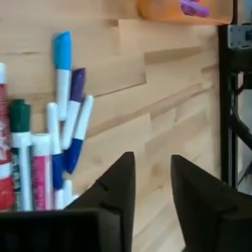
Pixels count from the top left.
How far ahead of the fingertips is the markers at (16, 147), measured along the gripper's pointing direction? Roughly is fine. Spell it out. Eight centimetres.
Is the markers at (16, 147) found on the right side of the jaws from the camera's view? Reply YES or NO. NO.
